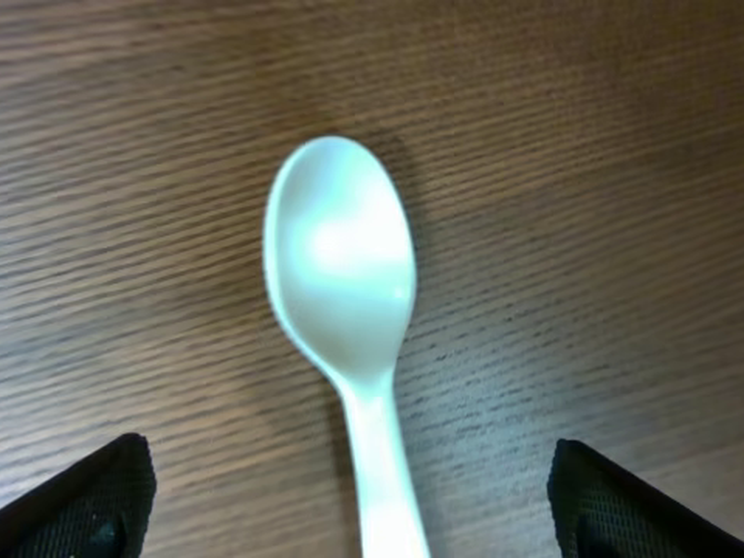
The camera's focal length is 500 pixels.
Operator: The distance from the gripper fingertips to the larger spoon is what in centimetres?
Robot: 4.4 cm.
